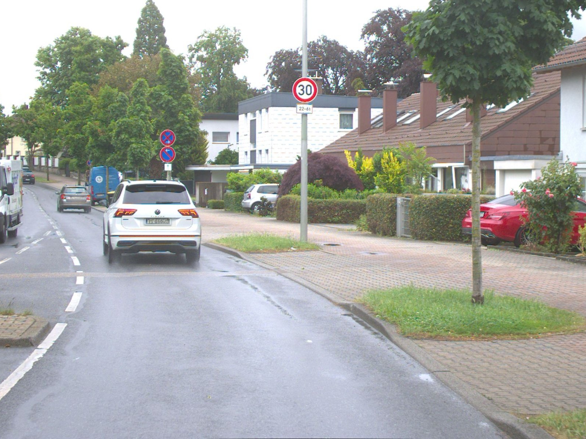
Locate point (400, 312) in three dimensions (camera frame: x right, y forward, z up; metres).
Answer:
(1.21, 14.17, -1.04)

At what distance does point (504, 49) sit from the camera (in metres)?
14.4

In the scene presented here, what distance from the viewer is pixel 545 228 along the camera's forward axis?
27.4 meters

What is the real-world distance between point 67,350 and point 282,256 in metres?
14.0

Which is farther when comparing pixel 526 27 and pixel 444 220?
pixel 444 220

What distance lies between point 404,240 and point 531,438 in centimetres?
2405

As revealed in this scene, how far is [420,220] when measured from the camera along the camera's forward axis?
32.6 meters

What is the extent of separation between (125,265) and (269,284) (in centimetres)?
463

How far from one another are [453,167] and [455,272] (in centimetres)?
2786

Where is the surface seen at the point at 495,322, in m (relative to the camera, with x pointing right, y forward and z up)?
(2.14, 13.21, -1.08)

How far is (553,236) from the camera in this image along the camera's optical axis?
2746 centimetres

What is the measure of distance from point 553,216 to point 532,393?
17.8 metres

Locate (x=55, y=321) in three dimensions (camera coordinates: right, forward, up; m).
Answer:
(-2.57, 13.58, -1.09)

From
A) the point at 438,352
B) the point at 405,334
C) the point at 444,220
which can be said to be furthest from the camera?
the point at 444,220

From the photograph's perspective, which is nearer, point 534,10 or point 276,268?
point 534,10

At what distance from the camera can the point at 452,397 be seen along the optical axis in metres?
9.59

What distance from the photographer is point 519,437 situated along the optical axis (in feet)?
25.5

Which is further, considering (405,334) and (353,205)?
(353,205)

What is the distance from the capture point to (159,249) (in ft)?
78.1

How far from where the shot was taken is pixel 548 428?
7.81 meters

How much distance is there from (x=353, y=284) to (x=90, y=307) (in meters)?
4.90

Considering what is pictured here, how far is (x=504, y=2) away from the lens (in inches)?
575

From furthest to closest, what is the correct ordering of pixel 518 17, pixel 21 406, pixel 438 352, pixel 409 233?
pixel 409 233, pixel 518 17, pixel 438 352, pixel 21 406
